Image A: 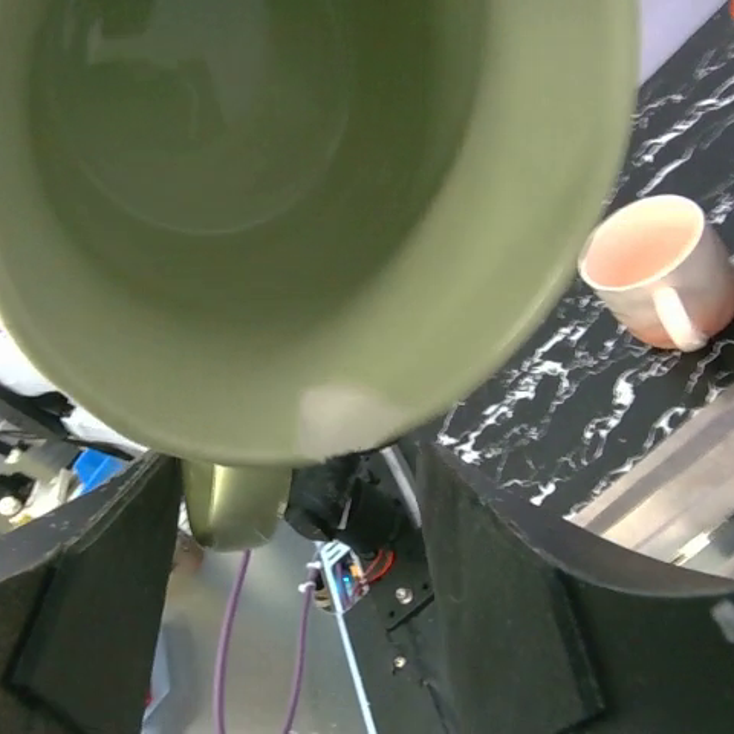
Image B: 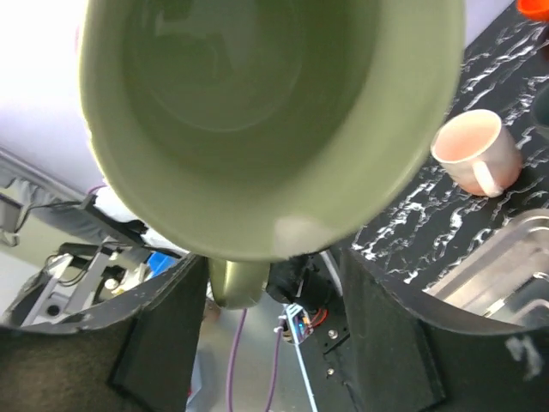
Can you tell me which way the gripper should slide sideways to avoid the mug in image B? left
